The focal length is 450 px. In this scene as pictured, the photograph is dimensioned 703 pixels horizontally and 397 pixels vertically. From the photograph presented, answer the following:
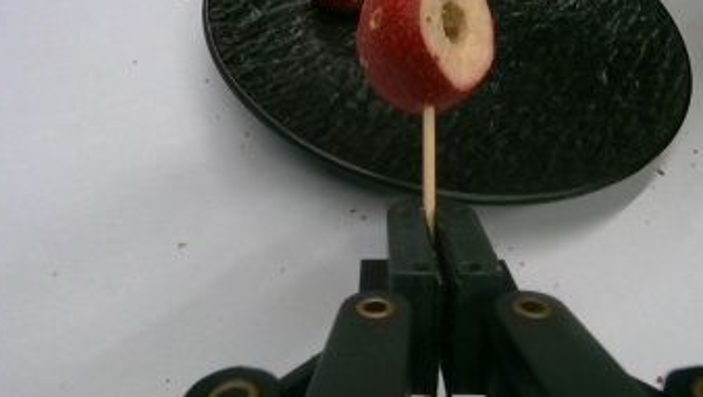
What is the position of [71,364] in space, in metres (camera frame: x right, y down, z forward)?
(-0.078, 0.047, 0.129)

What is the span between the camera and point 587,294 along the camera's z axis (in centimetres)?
14.7

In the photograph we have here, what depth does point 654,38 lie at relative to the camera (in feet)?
0.643

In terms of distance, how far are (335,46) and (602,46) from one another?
12.1 cm

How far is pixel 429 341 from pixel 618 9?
21.1 cm

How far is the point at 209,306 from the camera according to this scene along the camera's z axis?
0.140m

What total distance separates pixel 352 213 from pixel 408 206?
0.194 feet

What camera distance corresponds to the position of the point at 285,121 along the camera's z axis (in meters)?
0.153

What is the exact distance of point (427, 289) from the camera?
77 mm

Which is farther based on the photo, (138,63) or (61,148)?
(138,63)

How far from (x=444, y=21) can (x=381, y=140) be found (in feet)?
0.228

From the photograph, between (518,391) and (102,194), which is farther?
(102,194)

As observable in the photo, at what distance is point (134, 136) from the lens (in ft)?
0.576

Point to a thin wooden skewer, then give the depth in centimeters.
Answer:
[429,156], 9.8 centimeters

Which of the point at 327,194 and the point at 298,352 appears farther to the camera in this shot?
the point at 327,194

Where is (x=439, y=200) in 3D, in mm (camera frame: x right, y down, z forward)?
(21, 1, 103)

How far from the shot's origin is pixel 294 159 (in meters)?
0.173

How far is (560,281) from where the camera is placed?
14.9cm
